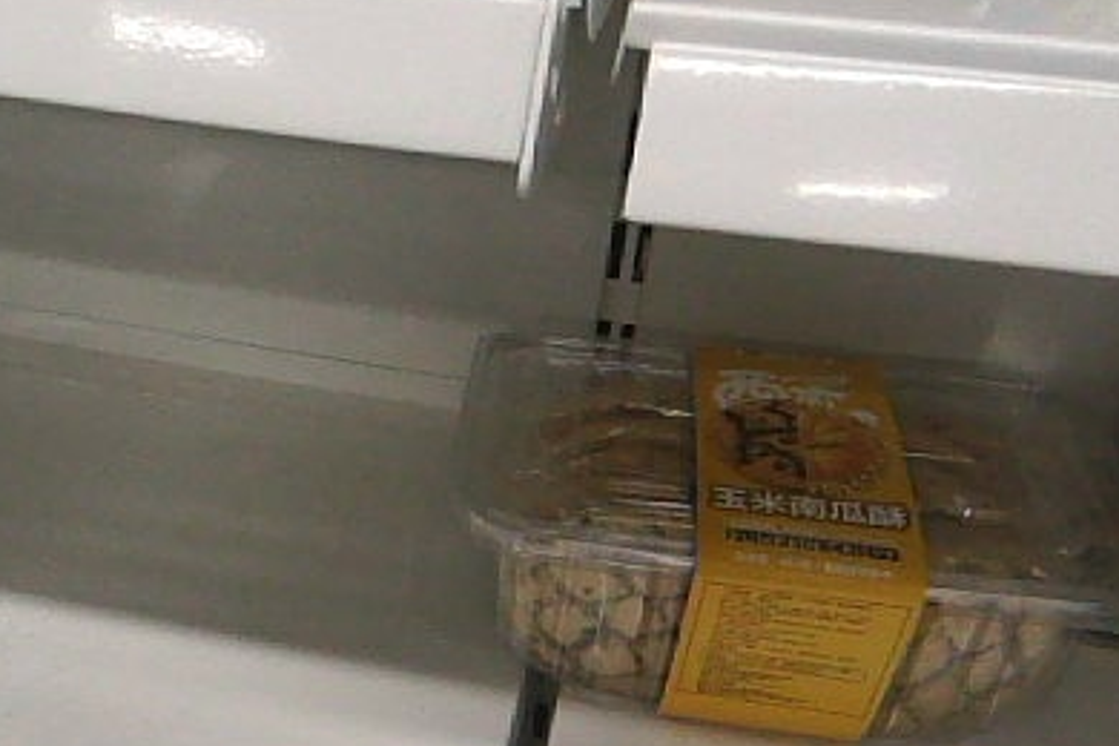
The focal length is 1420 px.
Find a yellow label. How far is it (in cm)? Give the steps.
Pixel: (810, 578)
Edge pixels: (697, 534), (925, 556)
Size in the image = sqrt((925 - 697)**2 + (556 - 534)**2) = 229 px
Actual size ~ 7.2 cm
Depth = focal length * actual size / size in the image = 1420 * 7.2 / 229 = 44.6 cm
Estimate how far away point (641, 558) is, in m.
0.48
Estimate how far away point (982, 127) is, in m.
0.22
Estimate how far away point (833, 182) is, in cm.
23.0
